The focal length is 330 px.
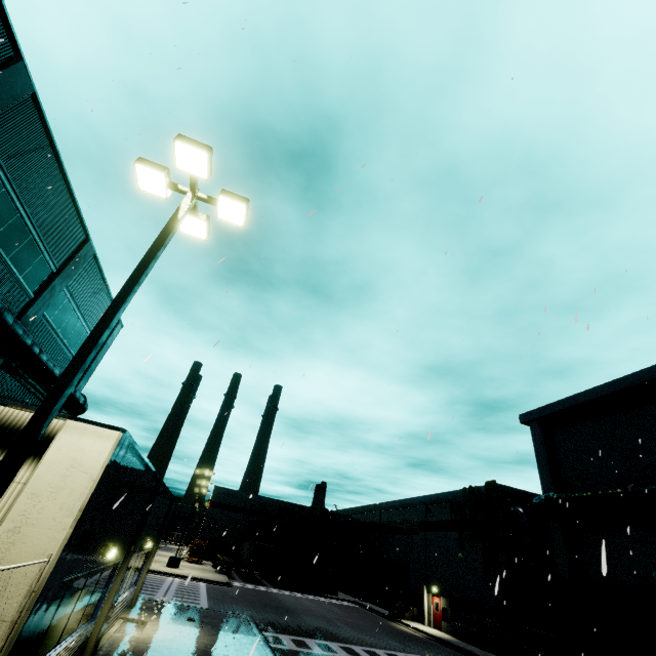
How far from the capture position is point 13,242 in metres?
12.8

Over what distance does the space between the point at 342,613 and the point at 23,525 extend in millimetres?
34291

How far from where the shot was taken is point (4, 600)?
470 centimetres

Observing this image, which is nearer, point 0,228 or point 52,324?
point 0,228

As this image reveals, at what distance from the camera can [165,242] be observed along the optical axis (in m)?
6.46

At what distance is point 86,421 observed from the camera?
6.05 m

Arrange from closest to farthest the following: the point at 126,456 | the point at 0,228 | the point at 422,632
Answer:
1. the point at 126,456
2. the point at 0,228
3. the point at 422,632

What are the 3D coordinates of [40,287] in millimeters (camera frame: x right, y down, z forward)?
(-13059, -1839, 14898)

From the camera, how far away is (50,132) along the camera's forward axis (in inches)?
488

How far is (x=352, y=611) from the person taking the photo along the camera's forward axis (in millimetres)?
32281

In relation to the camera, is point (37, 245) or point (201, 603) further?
point (201, 603)

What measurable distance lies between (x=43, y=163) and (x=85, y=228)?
3841mm

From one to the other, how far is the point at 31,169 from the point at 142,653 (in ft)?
58.1

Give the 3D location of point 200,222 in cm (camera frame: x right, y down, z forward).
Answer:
(-310, -255, 797)

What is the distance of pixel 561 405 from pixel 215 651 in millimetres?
24936

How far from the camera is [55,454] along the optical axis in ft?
18.7

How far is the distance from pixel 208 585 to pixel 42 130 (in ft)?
119

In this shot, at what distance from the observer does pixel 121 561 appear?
36.2 feet

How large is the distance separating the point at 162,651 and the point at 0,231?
16.2 m

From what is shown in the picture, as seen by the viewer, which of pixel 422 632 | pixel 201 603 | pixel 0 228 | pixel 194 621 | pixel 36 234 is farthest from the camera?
pixel 422 632

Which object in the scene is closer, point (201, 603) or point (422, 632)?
point (201, 603)

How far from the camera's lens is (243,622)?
58.8 feet

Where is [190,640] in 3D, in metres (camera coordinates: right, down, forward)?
(-5.61, 12.69, 13.34)
